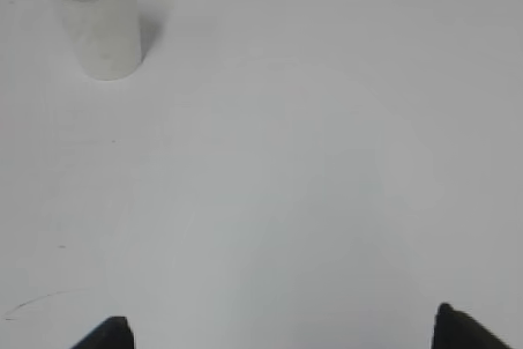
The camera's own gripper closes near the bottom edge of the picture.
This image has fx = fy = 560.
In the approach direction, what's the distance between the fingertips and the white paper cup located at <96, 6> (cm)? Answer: 35.6cm
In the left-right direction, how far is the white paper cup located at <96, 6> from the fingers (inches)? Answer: 5.2in to the left
